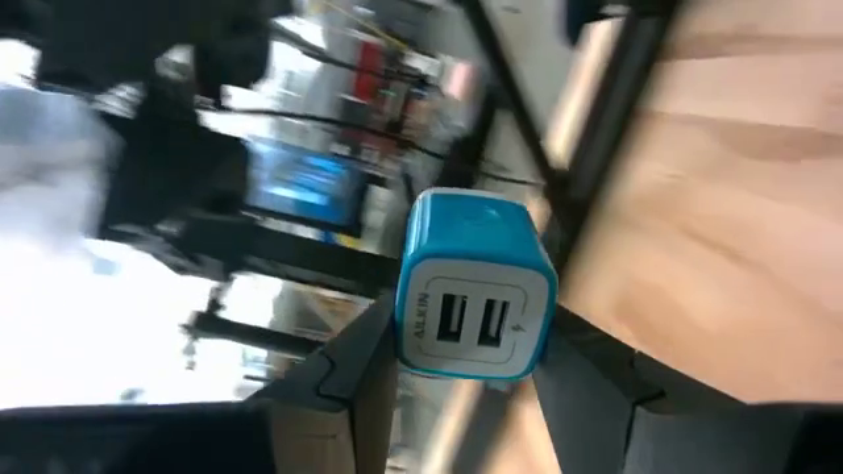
The real width of the blue USB charger cube is roughly 3.2 centimetres.
The camera is separated from the blue USB charger cube by 8.8 centimetres.
